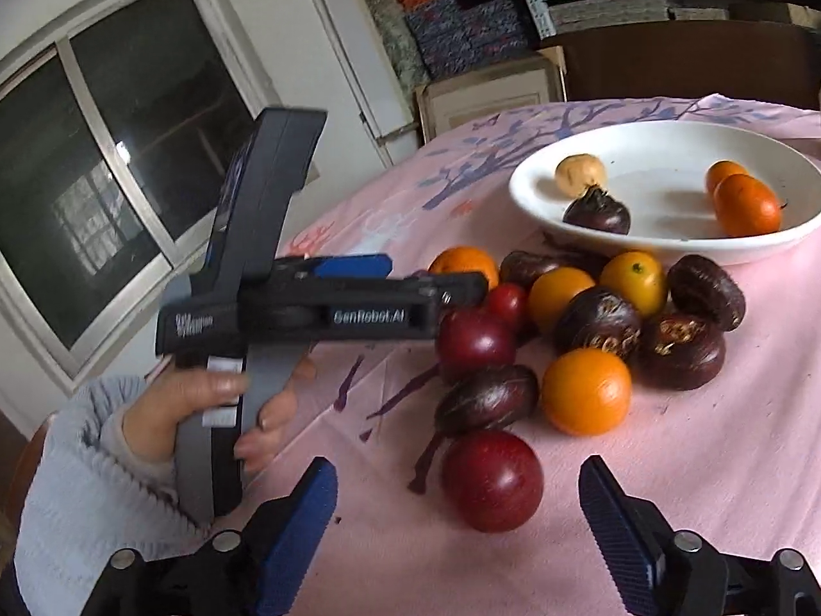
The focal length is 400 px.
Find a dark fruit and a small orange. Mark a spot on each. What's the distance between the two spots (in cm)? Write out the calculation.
Dark fruit: pixel (490, 473), depth: about 12.8 cm
Small orange: pixel (586, 386), depth: about 14.3 cm
Offset in the image plane: about 4.6 cm
Depth offset = 14.3 - 12.8 = 1.5 cm
Straight-line distance = sqrt(offset in the image plane^2 + depth offset^2) = sqrt(4.6^2 + 1.5^2) = 4.8 cm
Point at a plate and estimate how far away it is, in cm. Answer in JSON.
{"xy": [657, 163], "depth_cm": 30.1}
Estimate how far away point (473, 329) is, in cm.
18.2
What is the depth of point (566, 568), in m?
0.120
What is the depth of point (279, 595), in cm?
6.7
